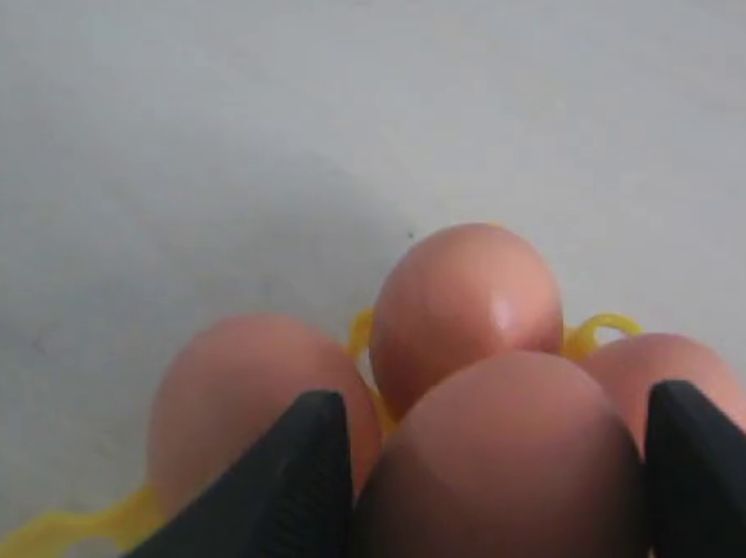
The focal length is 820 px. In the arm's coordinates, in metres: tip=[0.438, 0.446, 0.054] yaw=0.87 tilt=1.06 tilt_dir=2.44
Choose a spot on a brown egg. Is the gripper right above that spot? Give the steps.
Brown egg: pixel (504, 492)
Where the gripper would land: (494, 451)
Gap right in the picture ≈ 0.001 m
Gap up in the picture ≈ -0.012 m
Picture right, in the arm's axes = (cos(yaw), sin(yaw)) = (cos(0.87), sin(0.87)) = (0.645, 0.764)
Picture up, in the arm's axes = (-sin(yaw), cos(yaw)) = (-0.764, 0.645)
Move = gap right × picture right + gap up × picture up = 0.001 × (0.645, 0.764) + (-0.012) × (-0.764, 0.645) = (0.010, -0.007) m
Target = tip + move = (0.438, 0.446) + (0.010, -0.007) = (0.448, 0.439) m
Length of the move = √(0.010² + (-0.007)²) = 0.012 m
Lined up (within 0.02 m)? 0.012 < 0.02, so yes
